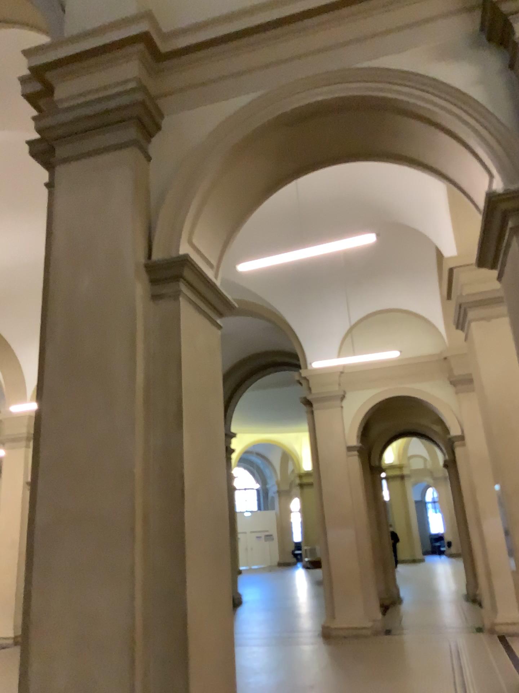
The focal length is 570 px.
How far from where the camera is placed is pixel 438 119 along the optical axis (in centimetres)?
305

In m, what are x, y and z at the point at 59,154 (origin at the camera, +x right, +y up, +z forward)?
(-1.23, 1.14, 3.50)

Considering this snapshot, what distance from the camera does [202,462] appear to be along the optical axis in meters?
3.03

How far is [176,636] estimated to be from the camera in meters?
2.59

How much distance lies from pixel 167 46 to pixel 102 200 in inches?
43.1

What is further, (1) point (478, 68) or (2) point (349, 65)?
(2) point (349, 65)

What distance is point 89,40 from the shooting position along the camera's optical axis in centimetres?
353

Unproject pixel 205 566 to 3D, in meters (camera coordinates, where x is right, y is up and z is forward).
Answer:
(-0.27, -1.17, 2.93)

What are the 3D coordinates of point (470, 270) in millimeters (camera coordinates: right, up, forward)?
(1295, 417, 3457)

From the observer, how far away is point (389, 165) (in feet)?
12.1

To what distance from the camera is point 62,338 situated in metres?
3.11

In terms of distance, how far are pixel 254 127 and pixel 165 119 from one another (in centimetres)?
63

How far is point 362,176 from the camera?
12.6 feet

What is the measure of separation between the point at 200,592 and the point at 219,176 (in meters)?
2.37

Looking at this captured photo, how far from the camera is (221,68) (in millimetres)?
3533

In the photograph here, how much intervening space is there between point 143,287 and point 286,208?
1388 mm

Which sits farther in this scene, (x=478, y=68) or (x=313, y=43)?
(x=313, y=43)

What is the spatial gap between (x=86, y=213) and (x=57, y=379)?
98 cm

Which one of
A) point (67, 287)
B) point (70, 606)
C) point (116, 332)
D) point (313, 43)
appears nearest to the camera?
point (70, 606)

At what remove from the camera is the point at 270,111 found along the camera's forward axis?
3342 mm

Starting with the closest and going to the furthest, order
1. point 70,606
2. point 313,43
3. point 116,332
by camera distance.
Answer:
1. point 70,606
2. point 116,332
3. point 313,43

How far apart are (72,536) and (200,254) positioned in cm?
174

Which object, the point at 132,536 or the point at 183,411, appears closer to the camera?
the point at 132,536
